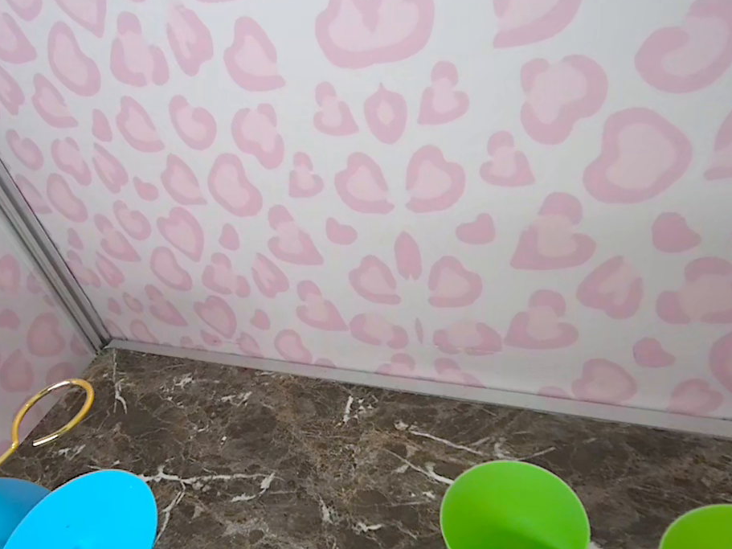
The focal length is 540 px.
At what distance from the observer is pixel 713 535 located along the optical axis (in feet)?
1.051

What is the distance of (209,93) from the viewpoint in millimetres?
569

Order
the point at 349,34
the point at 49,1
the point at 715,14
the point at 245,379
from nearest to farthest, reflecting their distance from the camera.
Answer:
the point at 715,14 < the point at 349,34 < the point at 49,1 < the point at 245,379

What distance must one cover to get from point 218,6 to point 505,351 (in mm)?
434

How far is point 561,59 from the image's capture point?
45.3 cm

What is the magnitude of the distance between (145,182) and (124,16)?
18.0cm

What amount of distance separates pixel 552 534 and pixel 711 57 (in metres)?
0.315

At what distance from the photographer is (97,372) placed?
0.812 m

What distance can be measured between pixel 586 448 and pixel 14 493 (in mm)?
507

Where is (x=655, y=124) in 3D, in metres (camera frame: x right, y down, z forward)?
(0.206, -0.098, 0.455)

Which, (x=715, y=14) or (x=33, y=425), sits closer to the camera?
(x=715, y=14)

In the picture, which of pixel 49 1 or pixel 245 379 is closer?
pixel 49 1

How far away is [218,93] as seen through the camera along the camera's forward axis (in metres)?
0.566

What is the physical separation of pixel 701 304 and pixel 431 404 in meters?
0.265

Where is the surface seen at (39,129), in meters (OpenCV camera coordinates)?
(-0.426, -0.176, 0.677)

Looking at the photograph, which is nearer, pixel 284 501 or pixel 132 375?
pixel 284 501

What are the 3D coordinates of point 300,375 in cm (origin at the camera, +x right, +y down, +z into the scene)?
(-9.0, 13.0, 71.1)

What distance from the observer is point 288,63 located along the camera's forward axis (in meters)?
0.523

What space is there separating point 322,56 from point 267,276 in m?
0.266

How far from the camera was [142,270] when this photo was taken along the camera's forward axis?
0.769m

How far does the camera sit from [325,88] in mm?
526

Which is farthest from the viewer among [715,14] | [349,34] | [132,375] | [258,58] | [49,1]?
[132,375]

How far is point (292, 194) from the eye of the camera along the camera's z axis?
60.3 cm
